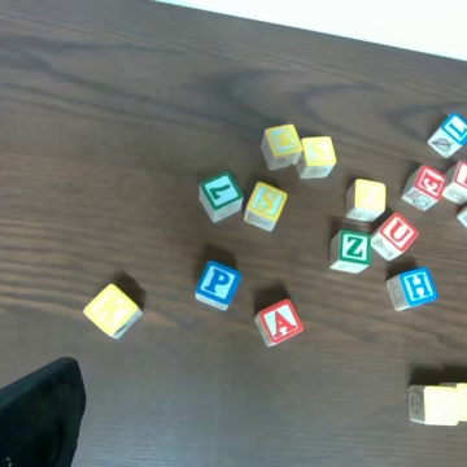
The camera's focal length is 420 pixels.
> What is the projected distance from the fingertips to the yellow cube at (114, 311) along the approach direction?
Around 7.7 inches forward.
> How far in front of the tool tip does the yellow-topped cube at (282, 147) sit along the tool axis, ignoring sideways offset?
Looks like 12.8 inches.
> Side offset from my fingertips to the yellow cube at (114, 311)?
Around 5.2 inches left.
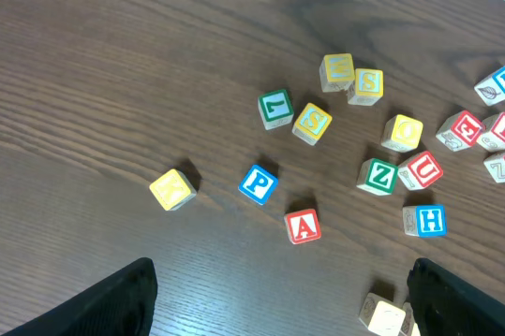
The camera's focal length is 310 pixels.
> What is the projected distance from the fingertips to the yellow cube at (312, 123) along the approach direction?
Around 9.1 inches forward.
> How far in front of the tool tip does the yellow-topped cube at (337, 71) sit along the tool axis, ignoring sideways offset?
Looks like 10.4 inches.
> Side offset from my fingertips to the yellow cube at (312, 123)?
Around 1.3 inches right.
